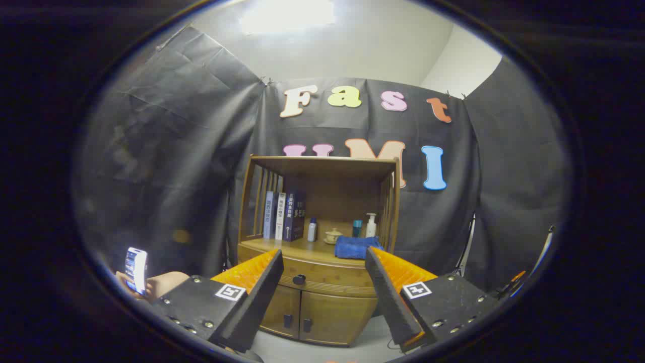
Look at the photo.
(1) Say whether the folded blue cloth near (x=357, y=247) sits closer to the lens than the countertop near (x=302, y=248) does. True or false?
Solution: true
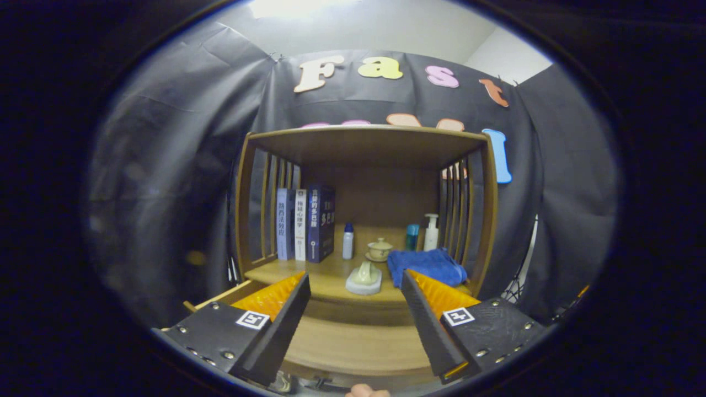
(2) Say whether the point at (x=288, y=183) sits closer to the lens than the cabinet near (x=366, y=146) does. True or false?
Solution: false
